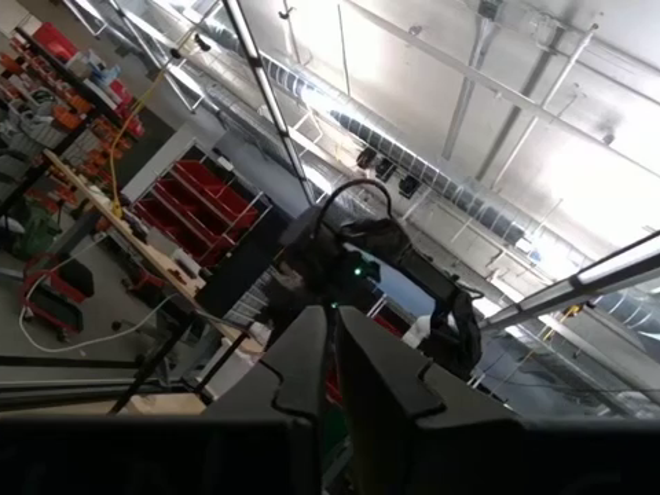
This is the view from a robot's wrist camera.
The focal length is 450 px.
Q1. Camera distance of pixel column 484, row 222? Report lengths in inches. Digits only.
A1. 141.3

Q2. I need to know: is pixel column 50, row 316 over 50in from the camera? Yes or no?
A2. yes

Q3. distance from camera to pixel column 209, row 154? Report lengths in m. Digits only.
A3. 4.579

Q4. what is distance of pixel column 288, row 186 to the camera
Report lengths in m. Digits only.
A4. 4.752

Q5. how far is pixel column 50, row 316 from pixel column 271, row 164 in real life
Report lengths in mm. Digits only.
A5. 2954

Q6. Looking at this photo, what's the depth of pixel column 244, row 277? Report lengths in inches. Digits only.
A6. 82.5

